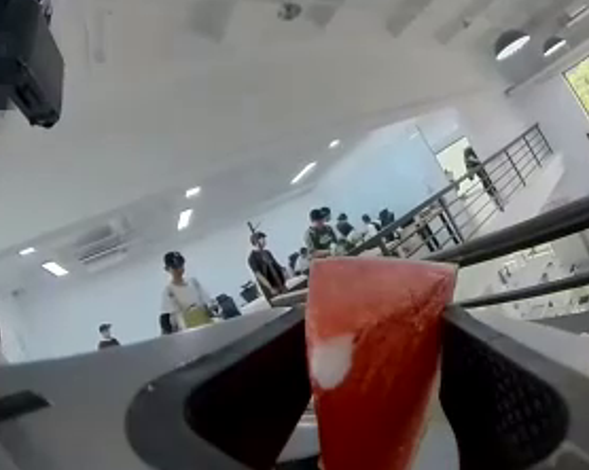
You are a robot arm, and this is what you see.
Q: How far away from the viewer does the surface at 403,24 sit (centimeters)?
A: 359.0
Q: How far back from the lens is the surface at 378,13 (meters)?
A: 3.472
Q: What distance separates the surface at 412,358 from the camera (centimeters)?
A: 8.4
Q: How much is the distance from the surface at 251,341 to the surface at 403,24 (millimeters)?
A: 4766
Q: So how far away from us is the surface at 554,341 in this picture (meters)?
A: 0.060
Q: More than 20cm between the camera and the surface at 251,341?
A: No.
